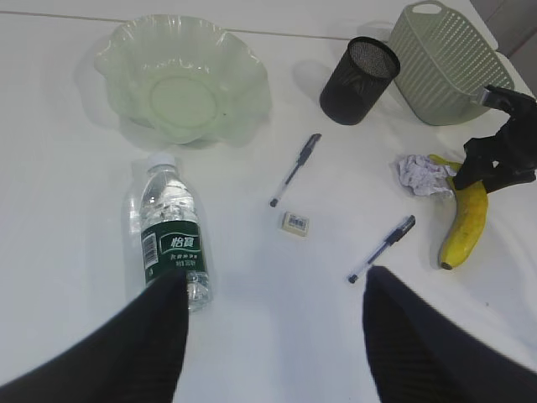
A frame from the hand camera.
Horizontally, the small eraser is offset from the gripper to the right.
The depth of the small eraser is 51.1 cm.
